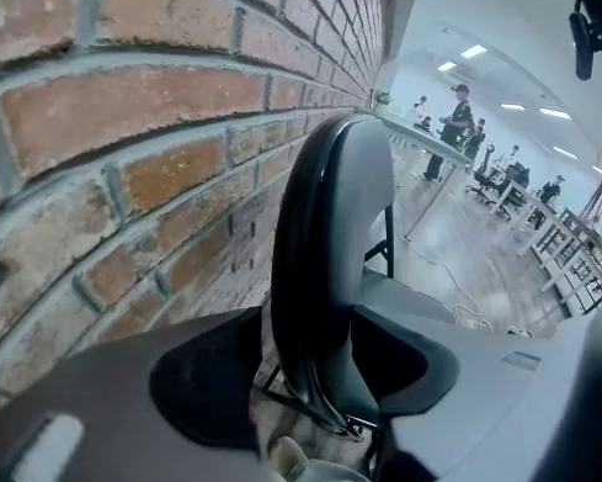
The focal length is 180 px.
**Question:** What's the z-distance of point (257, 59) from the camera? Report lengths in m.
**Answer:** 0.140

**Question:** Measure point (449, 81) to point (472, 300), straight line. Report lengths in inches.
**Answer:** 196.4

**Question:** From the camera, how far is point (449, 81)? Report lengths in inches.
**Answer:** 104.6

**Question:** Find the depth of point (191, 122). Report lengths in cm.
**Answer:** 12.2

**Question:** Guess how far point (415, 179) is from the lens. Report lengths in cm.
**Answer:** 265.5

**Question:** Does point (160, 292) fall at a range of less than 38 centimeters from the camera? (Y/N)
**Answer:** Y

